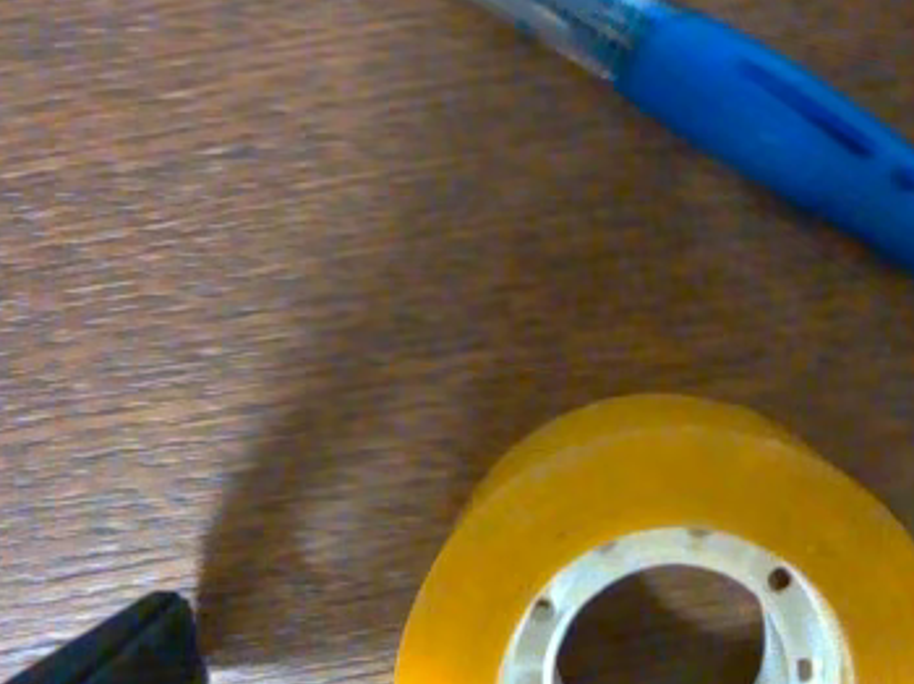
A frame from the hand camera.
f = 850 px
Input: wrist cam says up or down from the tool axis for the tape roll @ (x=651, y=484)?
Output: up
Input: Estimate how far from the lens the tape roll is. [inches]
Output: roughly 2.8 inches
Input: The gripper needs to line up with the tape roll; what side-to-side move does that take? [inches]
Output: right by 0.4 inches
